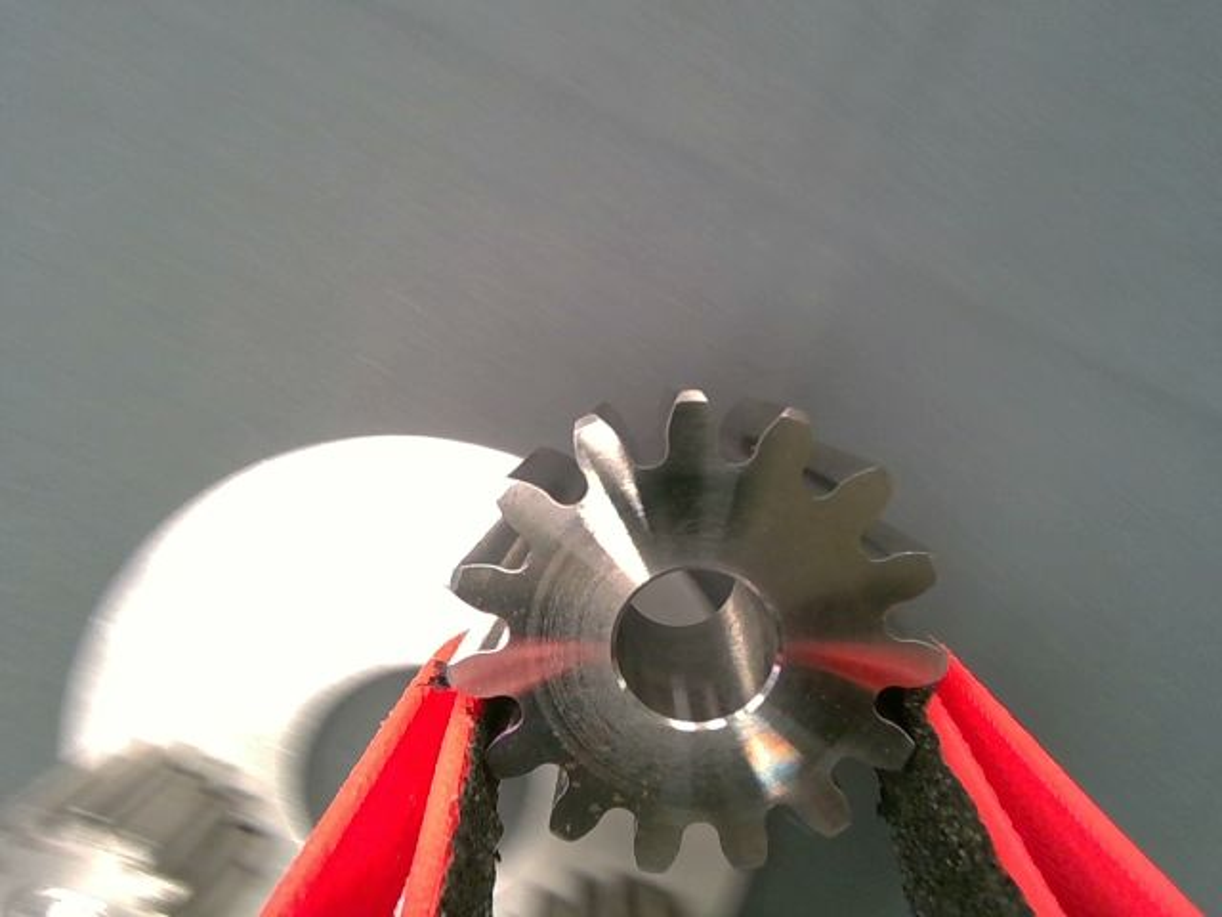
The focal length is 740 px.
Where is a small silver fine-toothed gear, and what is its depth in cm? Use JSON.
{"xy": [697, 654], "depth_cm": 8.4}
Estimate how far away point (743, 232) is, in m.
0.152
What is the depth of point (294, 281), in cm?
14.7
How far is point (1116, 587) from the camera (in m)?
0.159
